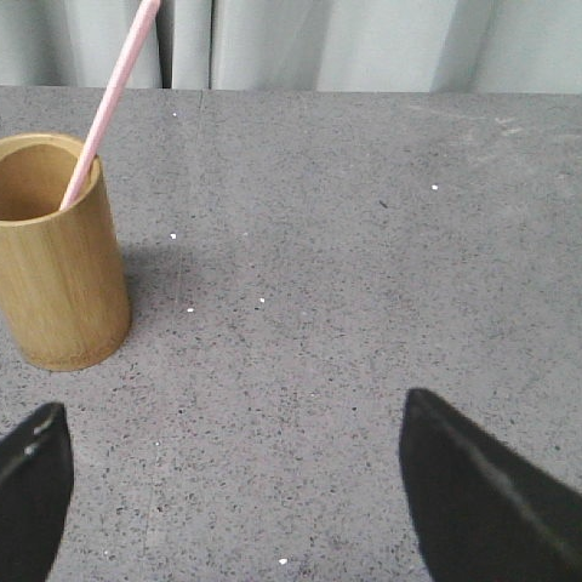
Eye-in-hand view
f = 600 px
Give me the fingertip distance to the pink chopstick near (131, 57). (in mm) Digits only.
238
